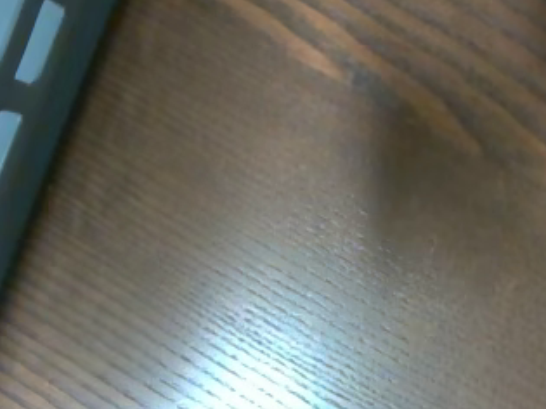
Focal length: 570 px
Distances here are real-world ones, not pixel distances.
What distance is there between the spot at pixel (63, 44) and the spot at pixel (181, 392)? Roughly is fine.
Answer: approximately 137 mm
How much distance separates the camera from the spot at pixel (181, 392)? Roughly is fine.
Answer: approximately 236 mm
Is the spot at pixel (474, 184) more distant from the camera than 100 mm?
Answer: yes
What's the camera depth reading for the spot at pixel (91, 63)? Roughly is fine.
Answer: approximately 240 mm
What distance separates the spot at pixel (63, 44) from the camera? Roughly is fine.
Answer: approximately 210 mm
